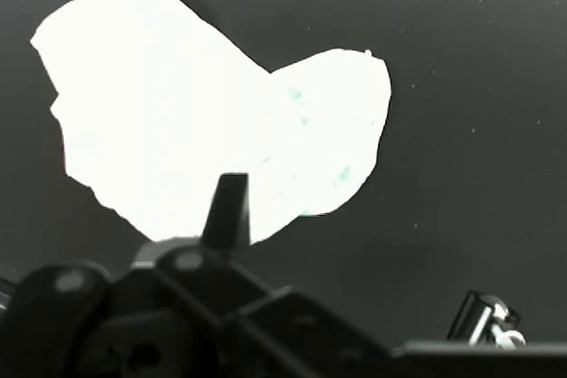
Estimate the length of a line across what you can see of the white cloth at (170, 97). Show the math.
True size ≈ 24.4 cm
Endpoints: (39, 26), (352, 195)
Size in the image = √((352 − 39)² + (195 − 26)²) = 356 px
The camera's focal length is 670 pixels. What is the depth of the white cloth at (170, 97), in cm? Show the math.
Distance from the camera = focal length × true size ÷ size in the image = 670 × 24.4 ÷ 356 = 45.9 cm
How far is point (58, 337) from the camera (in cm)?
9.4
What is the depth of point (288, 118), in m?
0.462
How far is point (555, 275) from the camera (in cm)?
53.2
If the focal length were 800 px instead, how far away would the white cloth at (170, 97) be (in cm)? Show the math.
Distance from the camera = focal length × true size ÷ size in the image = 800 × 24.4 ÷ 356 = 54.8 cm
